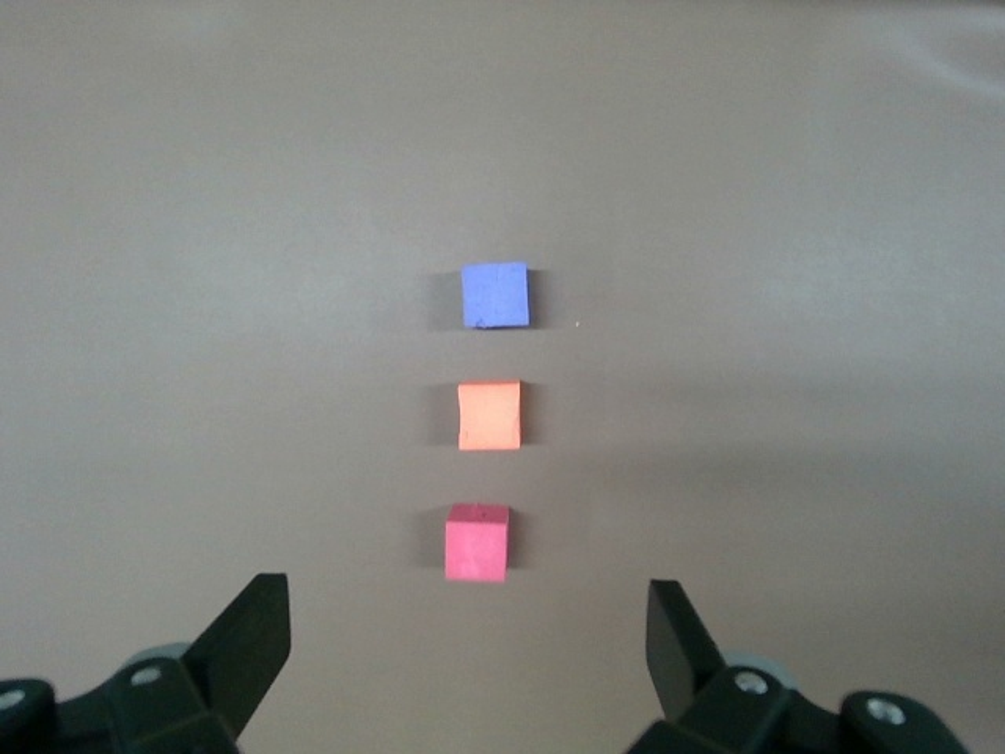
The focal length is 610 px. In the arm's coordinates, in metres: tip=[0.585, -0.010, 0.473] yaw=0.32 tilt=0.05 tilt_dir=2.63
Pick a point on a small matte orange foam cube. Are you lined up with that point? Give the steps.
Small matte orange foam cube: pixel (490, 404)
Where the gripper would land: (511, 426)
Error right in the image ≈ -0.020 m
Error up in the image ≈ 0.020 m
Image right, in the arm's axes = (cos(yaw), sin(yaw)) = (cos(0.32), sin(0.32)) = (0.949, 0.315)
Image up, in the arm's axes = (-sin(yaw), cos(yaw)) = (-0.315, 0.949)
Move = error right * image right + error up * image up = -0.020 * (0.949, 0.315) + 0.020 * (-0.315, 0.949) = (-0.025, 0.013) m
Target = tip + move = (0.585, -0.010) + (-0.025, 0.013) = (0.560, 0.003) m
Distance to move = sqrt((-0.025)^2 + 0.013^2) = 0.028 m
Lined up (within 0.02 m)? 0.028 >= 0.02, so no
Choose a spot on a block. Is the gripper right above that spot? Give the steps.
Block: pixel (476, 525)
Where the gripper would land: (511, 426)
Error right in the image ≈ -0.036 m
Error up in the image ≈ -0.100 m
Image right, in the arm's axes = (cos(yaw), sin(yaw)) = (cos(0.32), sin(0.32)) = (0.949, 0.315)
Image up, in the arm's axes = (-sin(yaw), cos(yaw)) = (-0.315, 0.949)
Move = error right * image right + error up * image up = -0.036 * (0.949, 0.315) + (-0.100) * (-0.315, 0.949) = (-0.003, -0.106) m
Target = tip + move = (0.585, -0.010) + (-0.003, -0.106) = (0.582, -0.116) m
Distance to move = sqrt((-0.003)^2 + (-0.106)^2) = 0.106 m
Lined up (within 0.02 m)? 0.106 >= 0.02, so no
